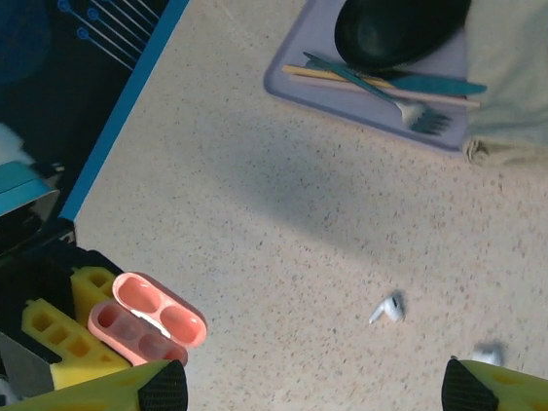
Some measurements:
Does the left side of the frame lie nearer to the folded cloth at 512,93 than the right side does? -> no
To spot the folded cloth at 512,93 near the end of an edge-to-edge sweep of the photo, should the sweep begin at the right or left edge? -> left
